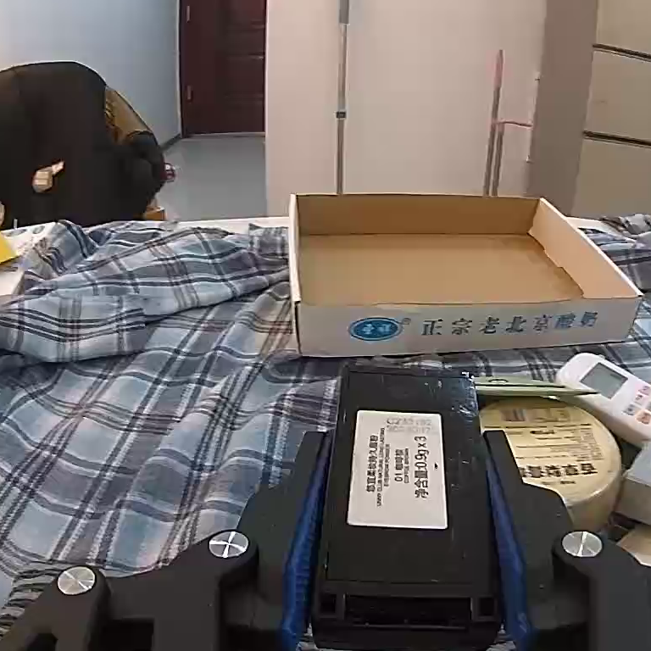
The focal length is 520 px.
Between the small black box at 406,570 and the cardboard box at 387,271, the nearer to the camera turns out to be the small black box.
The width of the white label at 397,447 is 1.8 cm.
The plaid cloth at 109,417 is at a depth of 25.1 cm.
